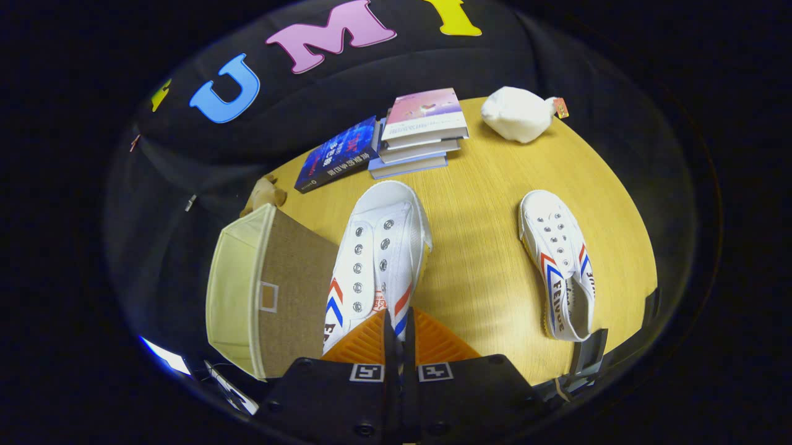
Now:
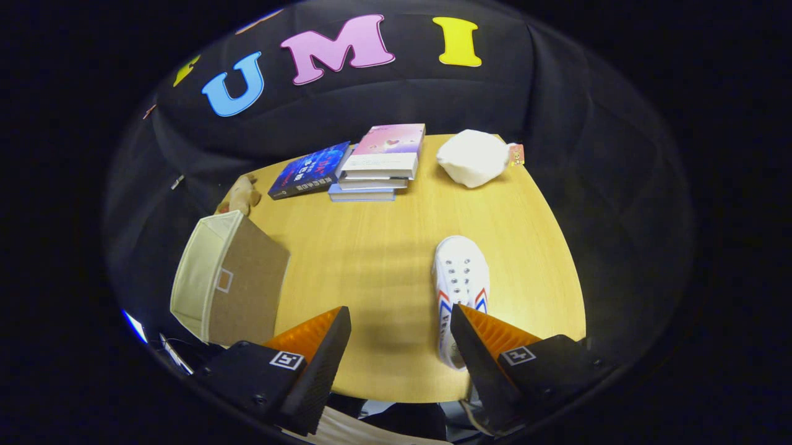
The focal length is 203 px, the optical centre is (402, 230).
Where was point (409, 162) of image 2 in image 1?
[460, 120]
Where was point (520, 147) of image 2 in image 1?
[561, 100]
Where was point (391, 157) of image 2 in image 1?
[436, 118]
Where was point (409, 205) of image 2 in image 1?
[467, 168]
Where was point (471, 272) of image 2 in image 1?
[565, 227]
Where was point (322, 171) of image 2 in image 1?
[355, 148]
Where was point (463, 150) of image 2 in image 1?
[512, 103]
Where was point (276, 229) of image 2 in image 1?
[313, 225]
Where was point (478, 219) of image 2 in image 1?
[544, 174]
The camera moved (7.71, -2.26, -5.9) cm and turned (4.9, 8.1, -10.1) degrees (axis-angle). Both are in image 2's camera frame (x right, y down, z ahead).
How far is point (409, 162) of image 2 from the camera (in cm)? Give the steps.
Same point in image 1: (460, 120)
Lens distortion: too large to triangulate
Depth by eye ~ 39.8 cm
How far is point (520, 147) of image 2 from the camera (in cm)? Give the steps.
Same point in image 1: (561, 100)
Lens distortion: too large to triangulate
Depth by eye ~ 35.6 cm
